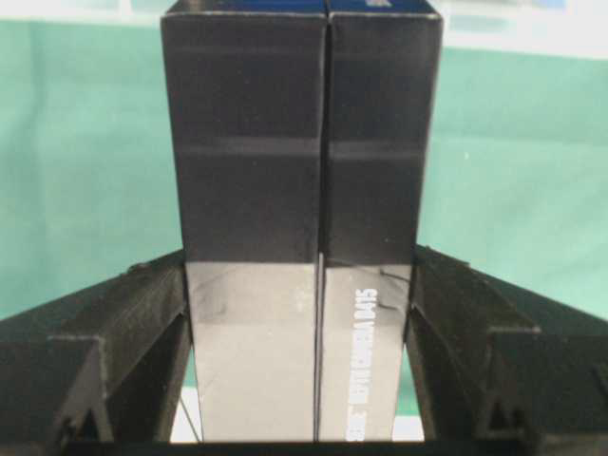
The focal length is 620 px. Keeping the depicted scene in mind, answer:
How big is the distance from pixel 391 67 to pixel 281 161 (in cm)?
2.9

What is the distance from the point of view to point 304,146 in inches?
4.96

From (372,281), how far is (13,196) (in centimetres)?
34.8

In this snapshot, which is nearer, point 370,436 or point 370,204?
point 370,204

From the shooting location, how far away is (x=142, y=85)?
1.277 ft

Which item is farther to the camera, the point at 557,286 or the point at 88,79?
the point at 557,286

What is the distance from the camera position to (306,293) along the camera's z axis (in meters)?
0.14

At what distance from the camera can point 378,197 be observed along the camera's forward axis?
13.2cm

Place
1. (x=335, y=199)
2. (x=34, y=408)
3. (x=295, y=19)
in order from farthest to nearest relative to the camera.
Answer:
(x=335, y=199) → (x=295, y=19) → (x=34, y=408)

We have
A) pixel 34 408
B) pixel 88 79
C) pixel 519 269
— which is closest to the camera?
pixel 34 408

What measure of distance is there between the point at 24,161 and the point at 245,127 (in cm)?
33.3

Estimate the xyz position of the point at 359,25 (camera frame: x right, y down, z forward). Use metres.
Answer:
(0.011, -0.039, 0.112)

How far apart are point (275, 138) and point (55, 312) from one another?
5.3cm

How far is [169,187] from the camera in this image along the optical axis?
41.5 cm

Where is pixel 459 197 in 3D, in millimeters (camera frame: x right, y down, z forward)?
(110, -28, 425)

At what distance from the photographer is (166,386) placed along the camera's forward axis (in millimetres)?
125

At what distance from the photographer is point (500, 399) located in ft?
0.30

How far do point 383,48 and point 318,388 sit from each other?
0.281 ft

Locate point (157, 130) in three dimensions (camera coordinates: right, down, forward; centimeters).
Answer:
(-9.2, -6.9, 40.0)

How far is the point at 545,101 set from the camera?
0.40 m

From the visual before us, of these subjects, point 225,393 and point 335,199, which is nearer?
point 335,199

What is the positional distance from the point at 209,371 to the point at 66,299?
5.4 centimetres

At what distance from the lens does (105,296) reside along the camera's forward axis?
111 mm
